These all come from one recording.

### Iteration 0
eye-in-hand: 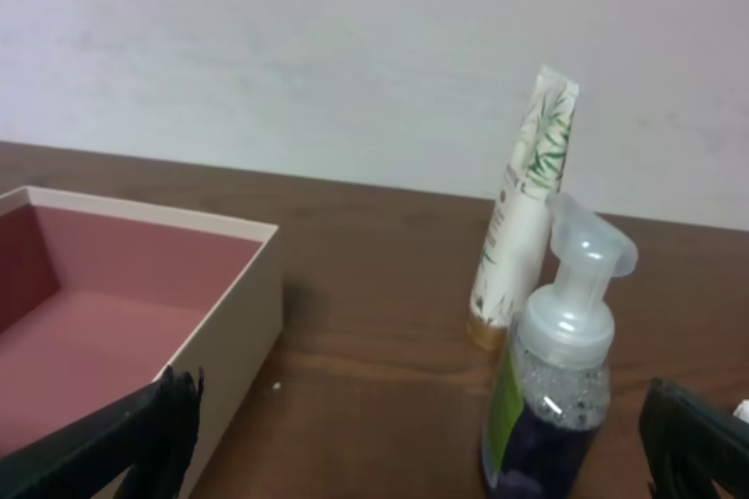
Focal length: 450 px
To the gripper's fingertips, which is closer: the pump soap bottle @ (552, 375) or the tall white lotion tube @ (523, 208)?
the pump soap bottle


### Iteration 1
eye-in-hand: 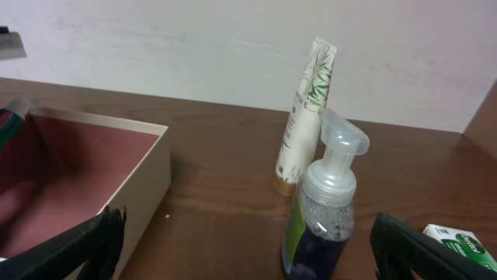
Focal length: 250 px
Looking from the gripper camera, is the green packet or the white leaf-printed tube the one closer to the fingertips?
the white leaf-printed tube

